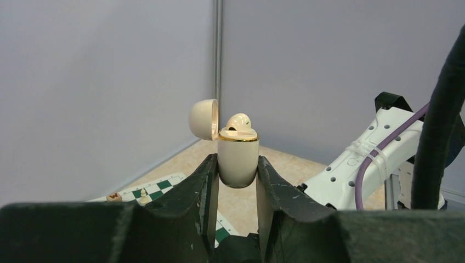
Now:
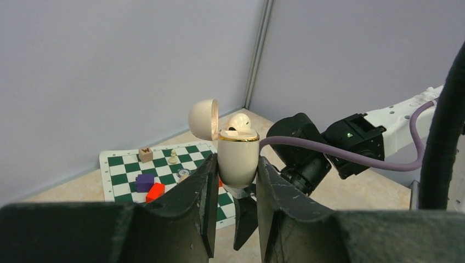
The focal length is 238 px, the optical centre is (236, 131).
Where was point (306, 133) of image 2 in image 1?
moved
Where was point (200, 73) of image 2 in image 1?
[161, 107]
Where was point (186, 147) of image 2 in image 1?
[157, 184]
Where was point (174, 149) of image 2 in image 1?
[145, 189]
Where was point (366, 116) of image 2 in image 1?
moved
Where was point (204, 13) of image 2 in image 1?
[153, 49]
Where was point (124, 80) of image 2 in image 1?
[78, 129]
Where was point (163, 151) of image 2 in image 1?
[134, 192]
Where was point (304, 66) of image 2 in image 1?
[262, 82]
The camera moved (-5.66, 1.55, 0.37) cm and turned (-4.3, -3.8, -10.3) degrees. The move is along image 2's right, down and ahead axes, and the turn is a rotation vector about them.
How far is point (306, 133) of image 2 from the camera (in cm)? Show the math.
Same point in image 1: it moved, so can't triangulate
Estimated depth ≈ 33.3 cm
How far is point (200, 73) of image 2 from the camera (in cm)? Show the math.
Same point in image 1: (161, 107)
Lens distortion: small
With the camera's turn undone = (161, 107) rotated by (4.3, 3.8, 10.3) degrees = (184, 78)
Parallax in x = 184 − 200 = -16 px
Pixels from centre = 184 − 236 = -52 px
Depth = (focal length × move right − pixels from centre × move ahead) ÷ parallax = (238 × (-5.66) − (-52) × 0.37) ÷ (-16) = (-1347.08 − (-19.24)) ÷ (-16) = -1327.84 ÷ (-16) = 83.0 cm
